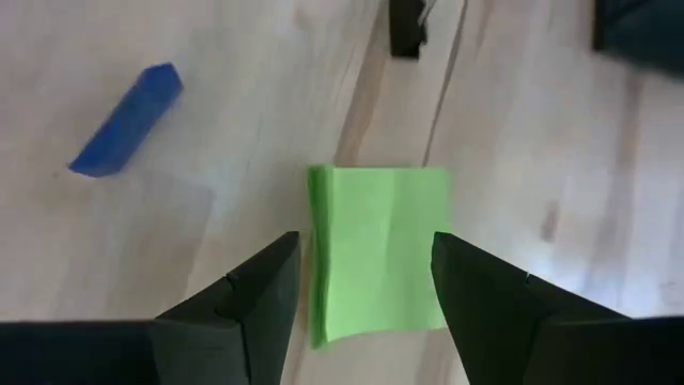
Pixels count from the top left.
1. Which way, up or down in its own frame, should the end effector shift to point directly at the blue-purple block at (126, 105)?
up
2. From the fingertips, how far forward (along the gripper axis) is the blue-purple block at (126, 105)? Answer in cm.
2.9 centimetres
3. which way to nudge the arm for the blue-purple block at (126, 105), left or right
left
